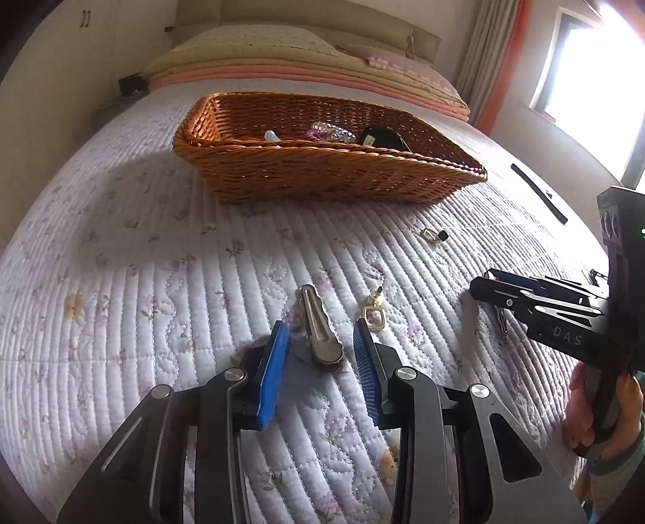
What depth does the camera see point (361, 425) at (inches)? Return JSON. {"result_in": 3.9}
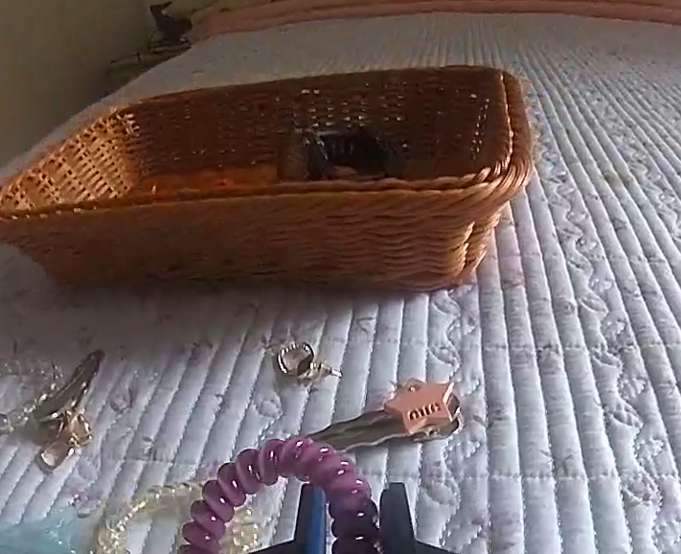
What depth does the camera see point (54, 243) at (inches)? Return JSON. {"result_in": 10.9}
